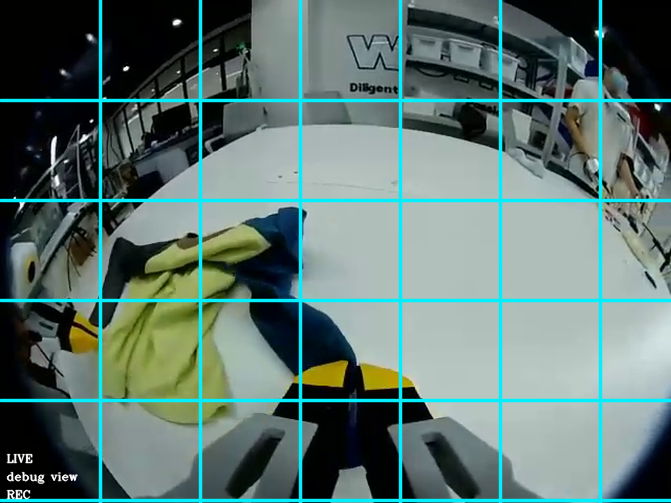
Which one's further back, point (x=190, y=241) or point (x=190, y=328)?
Point (x=190, y=241).
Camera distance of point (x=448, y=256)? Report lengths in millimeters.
251 mm.
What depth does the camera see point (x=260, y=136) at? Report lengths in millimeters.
781 mm.
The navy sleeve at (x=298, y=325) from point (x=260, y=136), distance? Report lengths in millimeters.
924 mm.
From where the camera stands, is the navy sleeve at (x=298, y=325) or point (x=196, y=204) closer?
The navy sleeve at (x=298, y=325).
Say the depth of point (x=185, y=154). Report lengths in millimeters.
1449 mm.
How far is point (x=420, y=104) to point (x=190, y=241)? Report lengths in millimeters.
1993 mm.
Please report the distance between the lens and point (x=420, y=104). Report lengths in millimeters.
1462 mm.
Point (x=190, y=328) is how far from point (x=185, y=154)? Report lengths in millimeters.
2126 mm.
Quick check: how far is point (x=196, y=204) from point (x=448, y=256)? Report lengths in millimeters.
468 mm.
